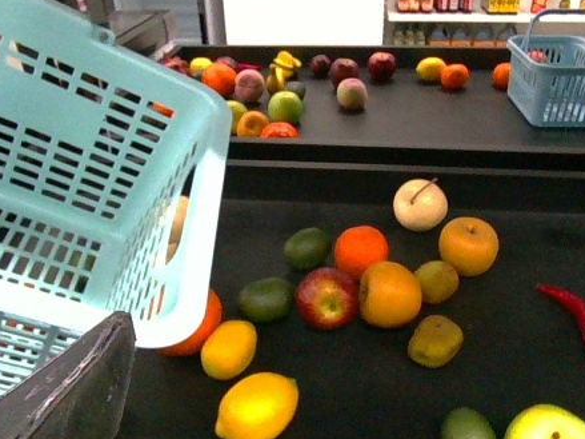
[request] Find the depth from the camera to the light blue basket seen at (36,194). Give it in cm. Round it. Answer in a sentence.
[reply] The distance between the lens and the light blue basket seen at (36,194) is 55 cm.
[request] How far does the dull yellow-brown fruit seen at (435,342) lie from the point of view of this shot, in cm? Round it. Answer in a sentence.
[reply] Looking through the camera, the dull yellow-brown fruit seen at (435,342) is about 62 cm away.
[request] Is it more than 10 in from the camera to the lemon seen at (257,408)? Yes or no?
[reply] Yes
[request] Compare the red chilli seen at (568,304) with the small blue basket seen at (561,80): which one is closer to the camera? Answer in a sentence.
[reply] The nearer to the camera, of the red chilli seen at (568,304) and the small blue basket seen at (561,80), is the red chilli.
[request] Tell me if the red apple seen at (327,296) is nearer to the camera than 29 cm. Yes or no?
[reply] No
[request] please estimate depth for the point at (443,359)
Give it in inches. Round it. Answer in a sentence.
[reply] The point at (443,359) appears at a camera distance of 24 in.
